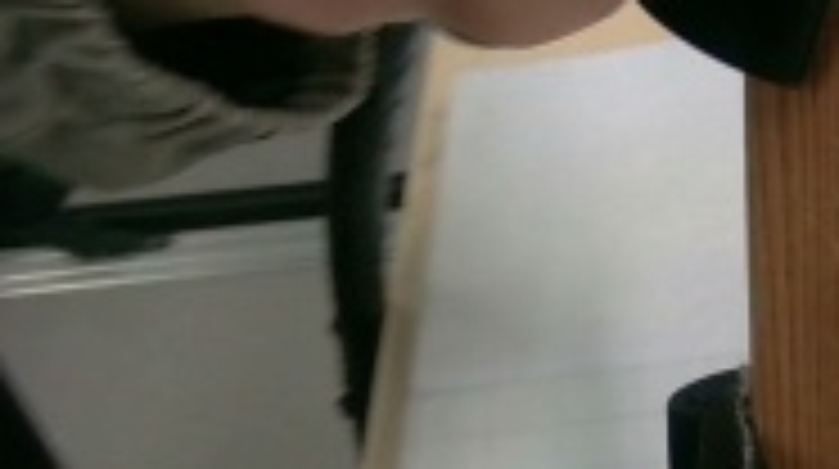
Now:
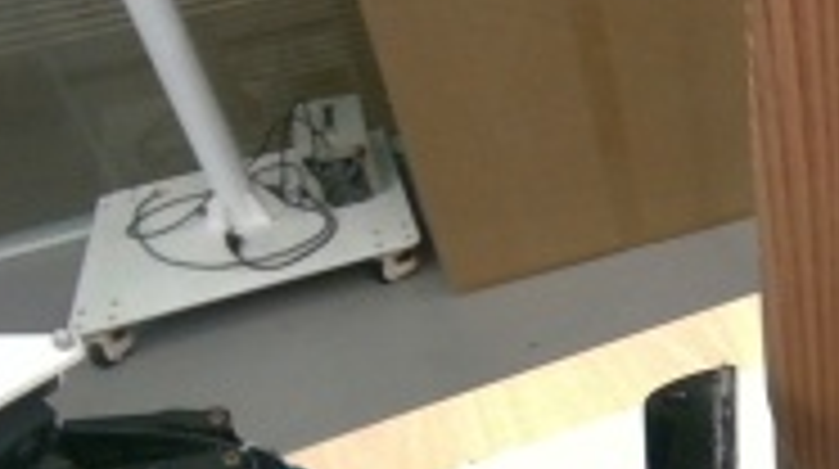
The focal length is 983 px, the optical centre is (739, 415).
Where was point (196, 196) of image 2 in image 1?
out of view
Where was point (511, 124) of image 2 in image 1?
out of view
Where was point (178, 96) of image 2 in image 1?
out of view
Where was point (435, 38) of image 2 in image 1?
out of view
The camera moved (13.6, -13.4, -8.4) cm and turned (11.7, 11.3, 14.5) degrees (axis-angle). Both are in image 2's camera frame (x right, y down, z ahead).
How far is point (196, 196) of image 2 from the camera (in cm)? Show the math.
Same point in image 1: out of view, so can't triangulate
Depth by eye: about 224.2 cm
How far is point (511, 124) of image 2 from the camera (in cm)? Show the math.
Same point in image 1: out of view, so can't triangulate
Depth by eye: about 182.1 cm
